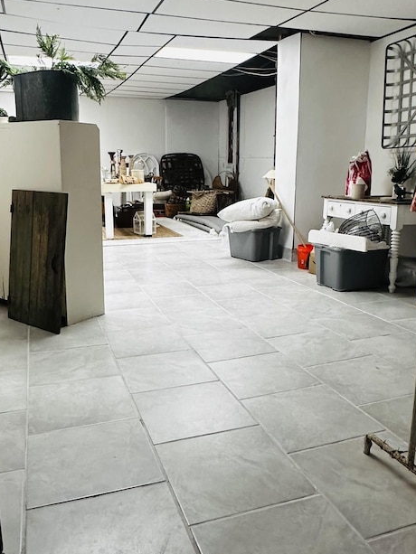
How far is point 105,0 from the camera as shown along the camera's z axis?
4.07 m

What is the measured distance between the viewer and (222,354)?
2950mm

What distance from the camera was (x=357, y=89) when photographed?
17.8ft

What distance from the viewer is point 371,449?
6.42ft

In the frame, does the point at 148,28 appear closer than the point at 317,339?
No

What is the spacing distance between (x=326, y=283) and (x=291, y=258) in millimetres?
1185

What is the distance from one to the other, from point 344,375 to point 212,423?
0.86 m

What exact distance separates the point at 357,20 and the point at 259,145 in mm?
4565

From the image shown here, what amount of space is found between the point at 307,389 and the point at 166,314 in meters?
1.53

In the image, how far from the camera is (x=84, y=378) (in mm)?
2617

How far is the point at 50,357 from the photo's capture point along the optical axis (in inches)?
114

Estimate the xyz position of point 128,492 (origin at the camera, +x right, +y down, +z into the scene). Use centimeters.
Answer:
(-27, 75, 171)

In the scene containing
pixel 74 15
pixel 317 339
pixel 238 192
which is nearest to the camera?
pixel 317 339

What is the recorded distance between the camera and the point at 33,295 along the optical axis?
3.41m

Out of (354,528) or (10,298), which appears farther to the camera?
(10,298)

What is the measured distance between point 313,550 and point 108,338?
2039 millimetres

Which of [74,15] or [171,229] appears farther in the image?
[171,229]

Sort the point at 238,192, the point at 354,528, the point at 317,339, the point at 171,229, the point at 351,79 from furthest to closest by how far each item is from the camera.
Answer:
the point at 238,192
the point at 171,229
the point at 351,79
the point at 317,339
the point at 354,528

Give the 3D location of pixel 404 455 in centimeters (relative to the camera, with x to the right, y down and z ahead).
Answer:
(76, 69, 190)

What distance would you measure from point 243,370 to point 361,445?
2.79 ft

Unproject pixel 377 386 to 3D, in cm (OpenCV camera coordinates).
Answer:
(87, 56, 251)

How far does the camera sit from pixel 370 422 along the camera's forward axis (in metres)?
2.17

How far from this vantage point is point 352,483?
1.76 metres
